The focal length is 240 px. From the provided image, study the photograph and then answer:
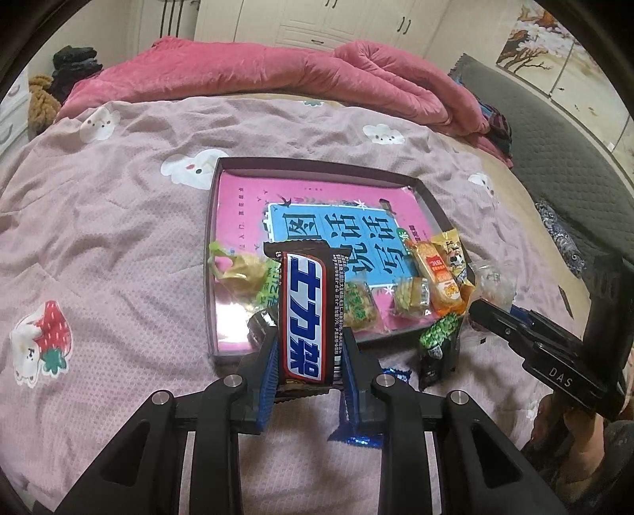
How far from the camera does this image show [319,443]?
15.3cm

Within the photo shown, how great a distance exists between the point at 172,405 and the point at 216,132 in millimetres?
346

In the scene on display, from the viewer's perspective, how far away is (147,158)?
0.247 metres

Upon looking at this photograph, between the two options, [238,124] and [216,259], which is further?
[238,124]

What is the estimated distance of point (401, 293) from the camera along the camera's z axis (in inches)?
8.68

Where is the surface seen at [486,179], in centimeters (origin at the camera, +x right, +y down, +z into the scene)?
(40.9, -21.7, 44.1)

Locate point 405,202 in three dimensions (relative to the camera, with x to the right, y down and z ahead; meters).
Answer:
(0.139, -0.103, 0.338)

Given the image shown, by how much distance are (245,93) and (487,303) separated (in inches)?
25.74

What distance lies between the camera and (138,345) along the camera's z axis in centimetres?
14.5

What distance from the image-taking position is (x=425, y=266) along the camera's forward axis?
0.249 m

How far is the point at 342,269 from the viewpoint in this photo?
0.110 metres

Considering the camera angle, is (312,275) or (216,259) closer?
(312,275)

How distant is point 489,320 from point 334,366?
0.134 meters

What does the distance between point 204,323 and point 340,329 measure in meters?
0.125

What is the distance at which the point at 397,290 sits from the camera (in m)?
0.227

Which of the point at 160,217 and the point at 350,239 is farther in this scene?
the point at 350,239

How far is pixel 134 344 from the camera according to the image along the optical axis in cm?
14.3
